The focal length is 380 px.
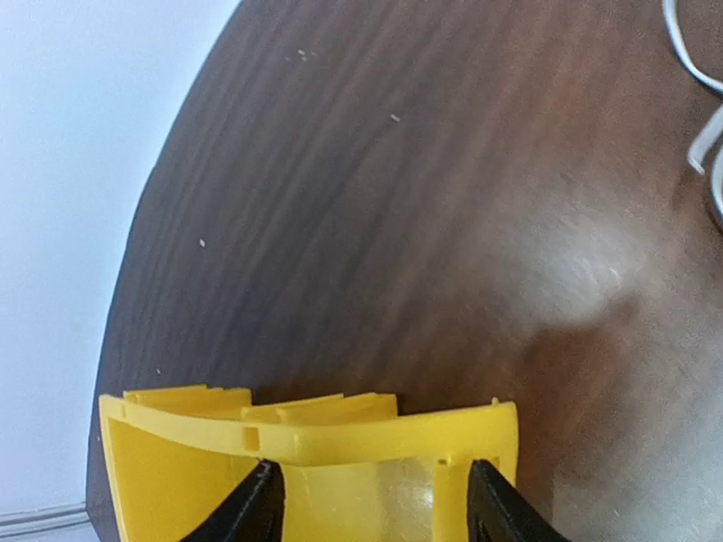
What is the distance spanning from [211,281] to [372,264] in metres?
0.121

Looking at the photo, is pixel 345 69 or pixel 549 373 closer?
pixel 549 373

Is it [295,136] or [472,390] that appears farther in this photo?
[295,136]

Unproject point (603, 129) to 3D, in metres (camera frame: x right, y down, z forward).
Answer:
(0.089, -0.059, 0.119)

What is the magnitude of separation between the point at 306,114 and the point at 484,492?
201 millimetres

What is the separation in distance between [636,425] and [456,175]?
119mm

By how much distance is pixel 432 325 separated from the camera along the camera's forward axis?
0.150m

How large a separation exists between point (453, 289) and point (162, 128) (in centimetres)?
33.3

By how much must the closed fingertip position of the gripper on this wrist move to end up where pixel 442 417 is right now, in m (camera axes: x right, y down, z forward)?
(0.017, -0.018, 0.000)

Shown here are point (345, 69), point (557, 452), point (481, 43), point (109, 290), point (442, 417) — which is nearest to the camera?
point (442, 417)

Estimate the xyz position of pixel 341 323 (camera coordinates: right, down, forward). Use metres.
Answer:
(-0.013, 0.019, 0.173)

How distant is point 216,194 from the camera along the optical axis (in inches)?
9.44

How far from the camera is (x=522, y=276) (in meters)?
0.133

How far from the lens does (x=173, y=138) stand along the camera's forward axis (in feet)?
0.956

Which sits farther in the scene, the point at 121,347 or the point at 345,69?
the point at 121,347

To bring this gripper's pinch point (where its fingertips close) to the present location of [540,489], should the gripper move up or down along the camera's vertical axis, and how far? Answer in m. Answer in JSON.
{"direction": "down", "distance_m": 0.025}

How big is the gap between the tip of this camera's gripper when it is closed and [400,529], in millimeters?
74

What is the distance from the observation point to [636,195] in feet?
0.367

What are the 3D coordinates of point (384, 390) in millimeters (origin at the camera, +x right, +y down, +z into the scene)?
(6, 46, 158)

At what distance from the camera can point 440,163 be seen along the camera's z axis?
0.509ft

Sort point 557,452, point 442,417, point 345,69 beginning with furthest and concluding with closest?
point 345,69, point 557,452, point 442,417

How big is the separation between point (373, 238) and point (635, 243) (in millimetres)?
109

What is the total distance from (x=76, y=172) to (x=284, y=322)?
0.276 m

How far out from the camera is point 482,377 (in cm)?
13.7

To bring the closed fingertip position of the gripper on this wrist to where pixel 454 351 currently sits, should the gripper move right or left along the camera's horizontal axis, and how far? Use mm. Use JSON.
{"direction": "right", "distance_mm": 31}

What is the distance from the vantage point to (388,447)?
0.091 m

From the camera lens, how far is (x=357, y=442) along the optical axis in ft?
0.301
